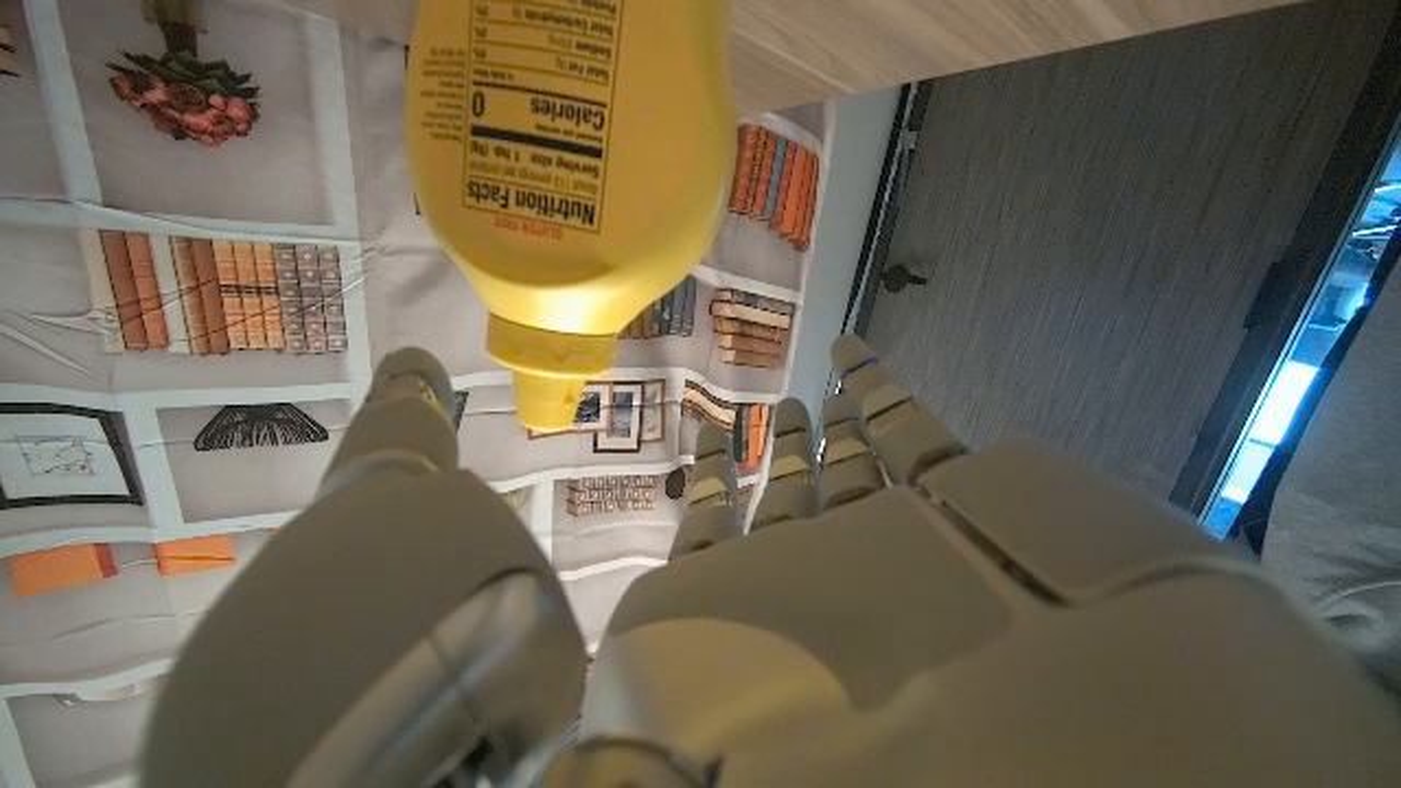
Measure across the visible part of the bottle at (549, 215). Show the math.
Physical size ≈ 7.9 cm
Edge pixels: (427, 215), (721, 215)
Apparent size = 721 − 427 = 294 px
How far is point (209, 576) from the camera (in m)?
0.545
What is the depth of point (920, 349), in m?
1.599
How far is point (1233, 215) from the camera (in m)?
1.001
